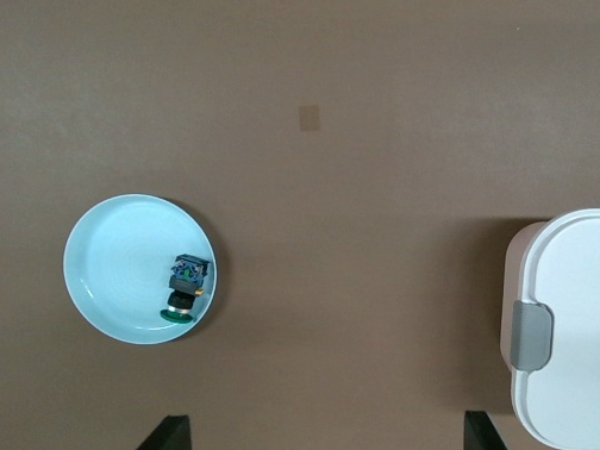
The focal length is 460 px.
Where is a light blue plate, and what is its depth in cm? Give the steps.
Location: (124, 244)
Endpoints: (64, 269), (216, 269)
Span in pixels = 216 - 64 = 152 px
Actual span ≈ 18.4 cm
Depth = focal length · actual span / span in pixels = 460 · 18.4 / 152 = 55.7 cm
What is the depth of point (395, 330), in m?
0.587
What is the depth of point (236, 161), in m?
0.557
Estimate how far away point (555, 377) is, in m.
0.433
